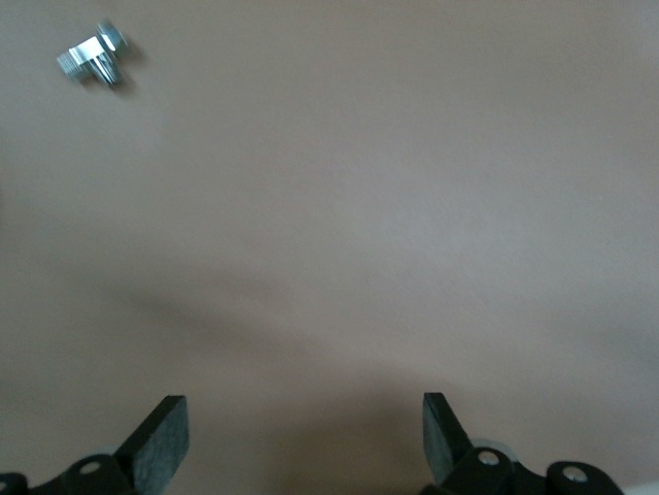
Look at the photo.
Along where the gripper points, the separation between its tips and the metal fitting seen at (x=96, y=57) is 19.0 centimeters.
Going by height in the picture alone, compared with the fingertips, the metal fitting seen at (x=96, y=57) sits higher.
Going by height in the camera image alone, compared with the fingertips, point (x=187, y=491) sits lower.
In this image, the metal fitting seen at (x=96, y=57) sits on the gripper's left.
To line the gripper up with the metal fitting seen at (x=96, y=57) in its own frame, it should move 19.1 centimeters left and 21.2 centimeters up.
